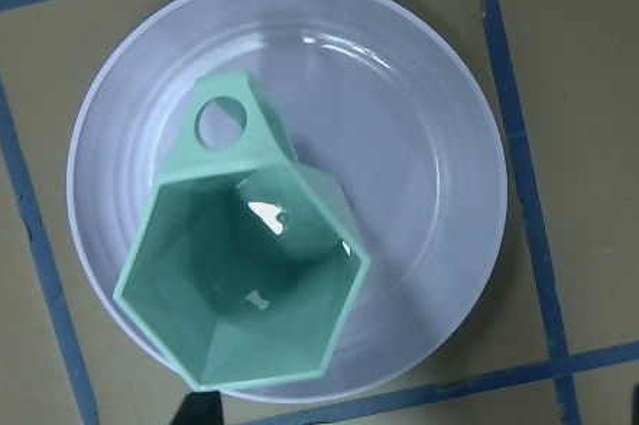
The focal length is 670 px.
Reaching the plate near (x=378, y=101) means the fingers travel 1.0cm left, 6.8cm up and 16.8cm forward.
